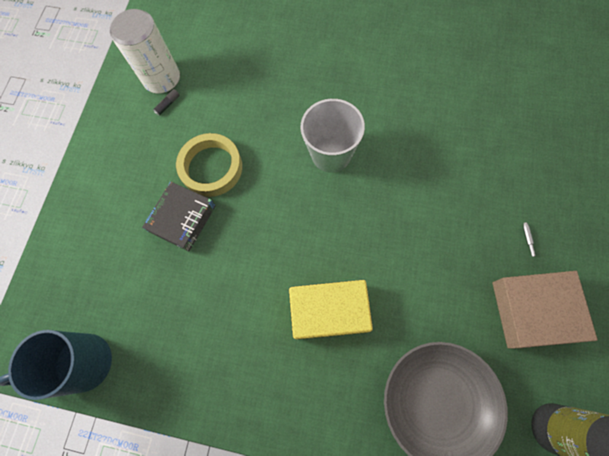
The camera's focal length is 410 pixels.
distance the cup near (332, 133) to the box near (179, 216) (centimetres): 26.9
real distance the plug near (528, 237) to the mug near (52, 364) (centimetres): 69.6
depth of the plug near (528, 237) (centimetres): 58.8
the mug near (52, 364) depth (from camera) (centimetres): 56.1
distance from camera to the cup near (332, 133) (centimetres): 64.5
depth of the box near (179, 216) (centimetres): 60.3
